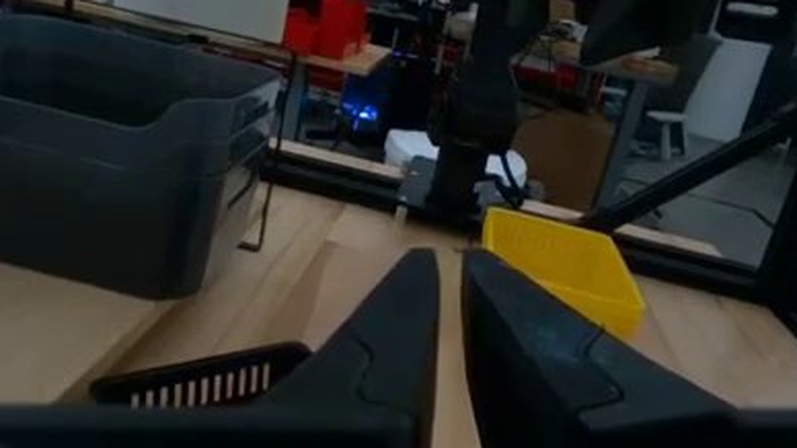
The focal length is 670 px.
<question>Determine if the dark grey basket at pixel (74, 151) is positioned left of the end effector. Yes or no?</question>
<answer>Yes</answer>
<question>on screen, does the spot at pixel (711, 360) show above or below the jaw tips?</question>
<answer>Below</answer>
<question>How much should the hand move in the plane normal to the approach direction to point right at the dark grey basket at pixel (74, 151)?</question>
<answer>Left by 19.2 centimetres; down by 6.2 centimetres</answer>
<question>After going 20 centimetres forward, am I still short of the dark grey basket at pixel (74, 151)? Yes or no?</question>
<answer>Yes</answer>
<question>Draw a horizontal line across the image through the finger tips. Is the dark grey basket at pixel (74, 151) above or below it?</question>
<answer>Above</answer>
